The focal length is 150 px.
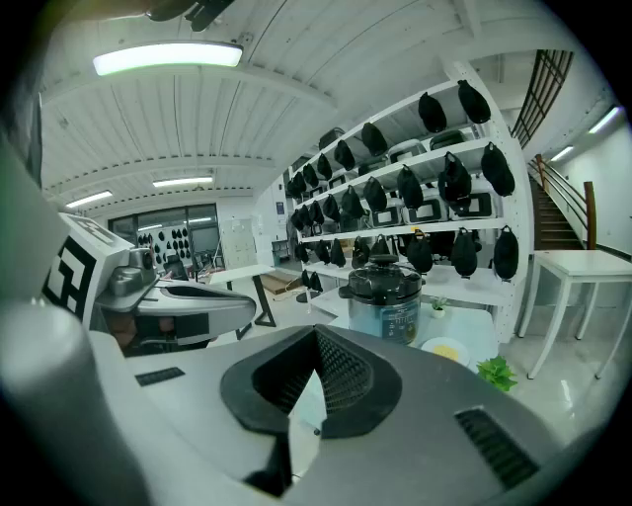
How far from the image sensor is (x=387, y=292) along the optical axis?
1.192 feet

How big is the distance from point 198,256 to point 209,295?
16.526 feet

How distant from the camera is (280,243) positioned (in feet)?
16.107

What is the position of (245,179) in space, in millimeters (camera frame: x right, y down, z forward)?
(-1951, -2078, 3793)

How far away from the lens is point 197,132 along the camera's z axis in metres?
1.560

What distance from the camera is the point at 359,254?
3.994 feet

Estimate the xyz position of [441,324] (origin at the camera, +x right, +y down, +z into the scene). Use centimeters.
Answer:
(49.0, 27.8, 43.4)

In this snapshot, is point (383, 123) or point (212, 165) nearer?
point (383, 123)

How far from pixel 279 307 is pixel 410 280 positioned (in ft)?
7.346

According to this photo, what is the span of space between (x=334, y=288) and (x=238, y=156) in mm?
3208

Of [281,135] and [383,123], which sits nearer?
[383,123]

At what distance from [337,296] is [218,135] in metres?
3.136

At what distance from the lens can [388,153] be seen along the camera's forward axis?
1.012 m

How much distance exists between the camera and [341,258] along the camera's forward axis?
1.340 meters

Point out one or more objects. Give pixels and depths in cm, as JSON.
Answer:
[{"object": "cooker", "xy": [384, 301], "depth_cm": 36.7}]

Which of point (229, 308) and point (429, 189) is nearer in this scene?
point (229, 308)

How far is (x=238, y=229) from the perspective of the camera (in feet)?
13.408

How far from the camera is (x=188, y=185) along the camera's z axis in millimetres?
3117
